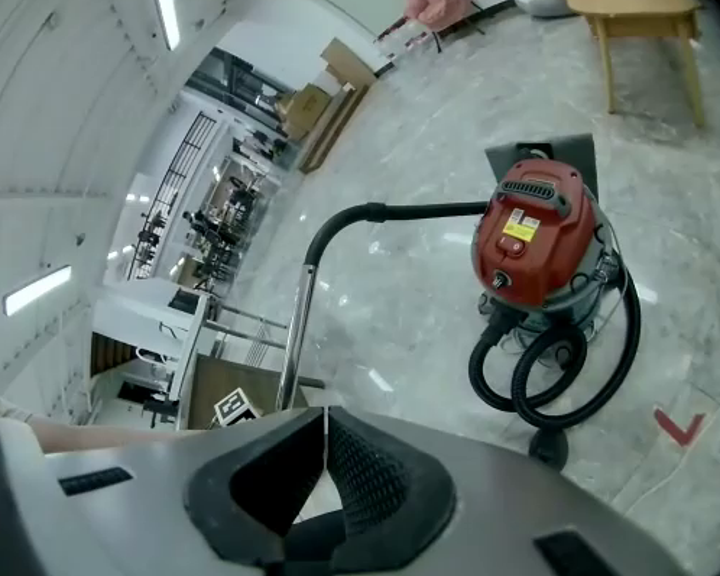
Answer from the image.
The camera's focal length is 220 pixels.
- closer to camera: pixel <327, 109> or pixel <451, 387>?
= pixel <451, 387>
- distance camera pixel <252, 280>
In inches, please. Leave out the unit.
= 144.8
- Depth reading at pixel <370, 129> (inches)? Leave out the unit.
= 89.8
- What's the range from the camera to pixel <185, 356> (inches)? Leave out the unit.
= 45.2
